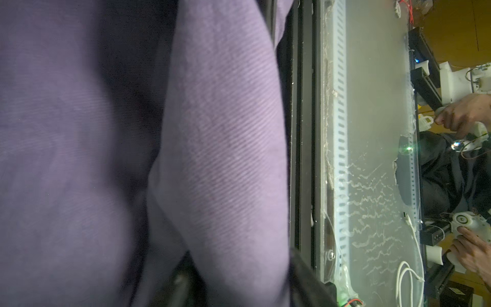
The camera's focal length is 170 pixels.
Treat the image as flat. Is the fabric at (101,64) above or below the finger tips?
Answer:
above
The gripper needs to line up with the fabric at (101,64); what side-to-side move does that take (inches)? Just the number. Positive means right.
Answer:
-3.1
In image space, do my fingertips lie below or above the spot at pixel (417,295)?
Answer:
above
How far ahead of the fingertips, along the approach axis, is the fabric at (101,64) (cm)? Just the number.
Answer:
4.4
